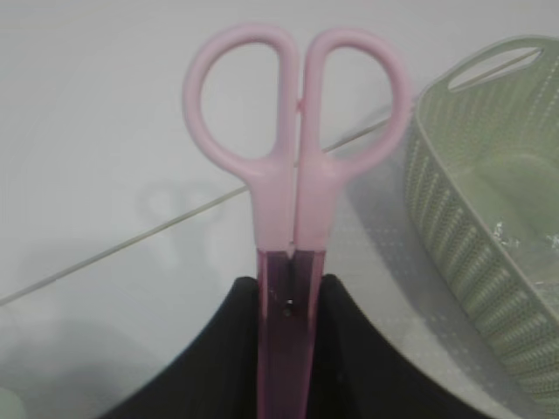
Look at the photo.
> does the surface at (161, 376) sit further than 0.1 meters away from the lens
No.
